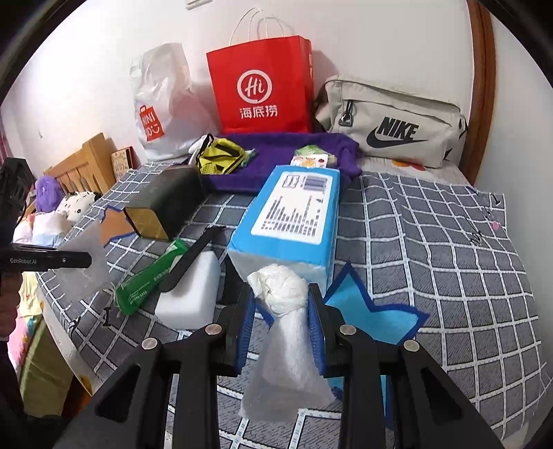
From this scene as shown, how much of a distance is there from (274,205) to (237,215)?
10.3cm

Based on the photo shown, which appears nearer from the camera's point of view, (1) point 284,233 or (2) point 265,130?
(1) point 284,233

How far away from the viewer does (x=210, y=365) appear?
0.061m

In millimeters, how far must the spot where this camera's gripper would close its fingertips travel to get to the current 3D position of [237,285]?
100

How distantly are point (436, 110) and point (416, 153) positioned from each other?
0.400 ft

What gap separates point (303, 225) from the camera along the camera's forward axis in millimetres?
191

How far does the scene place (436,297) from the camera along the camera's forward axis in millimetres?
174

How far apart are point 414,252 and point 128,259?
0.382 meters

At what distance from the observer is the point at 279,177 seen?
0.840 feet

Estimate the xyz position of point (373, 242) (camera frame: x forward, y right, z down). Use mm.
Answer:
(239, 110, 9)

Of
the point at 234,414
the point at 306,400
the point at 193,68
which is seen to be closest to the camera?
the point at 306,400

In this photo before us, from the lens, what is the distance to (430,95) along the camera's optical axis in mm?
308

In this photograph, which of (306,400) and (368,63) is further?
(368,63)

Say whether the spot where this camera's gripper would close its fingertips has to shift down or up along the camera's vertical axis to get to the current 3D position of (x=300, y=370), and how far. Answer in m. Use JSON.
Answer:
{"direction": "down", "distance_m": 0.029}

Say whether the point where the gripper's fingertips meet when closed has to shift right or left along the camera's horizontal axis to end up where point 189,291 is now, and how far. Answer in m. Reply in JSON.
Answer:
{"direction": "left", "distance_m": 0.083}

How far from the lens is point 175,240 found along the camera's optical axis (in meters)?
0.275

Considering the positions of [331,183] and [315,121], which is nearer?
[331,183]

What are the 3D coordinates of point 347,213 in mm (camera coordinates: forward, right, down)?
(288, 93, -30)

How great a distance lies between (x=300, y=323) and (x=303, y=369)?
2.5 cm

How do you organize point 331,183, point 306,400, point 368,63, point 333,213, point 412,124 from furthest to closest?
point 368,63
point 412,124
point 331,183
point 333,213
point 306,400

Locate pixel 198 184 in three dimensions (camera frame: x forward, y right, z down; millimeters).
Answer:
(323, -134, -82)

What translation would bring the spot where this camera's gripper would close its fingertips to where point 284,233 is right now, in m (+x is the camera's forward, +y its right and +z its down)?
(0.057, 0.002, -0.038)

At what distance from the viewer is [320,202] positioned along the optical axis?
0.214m

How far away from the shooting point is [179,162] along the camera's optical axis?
48.6cm

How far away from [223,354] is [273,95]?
488mm

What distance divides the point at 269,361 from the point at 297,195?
0.170 meters

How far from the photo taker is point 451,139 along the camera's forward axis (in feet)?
1.081
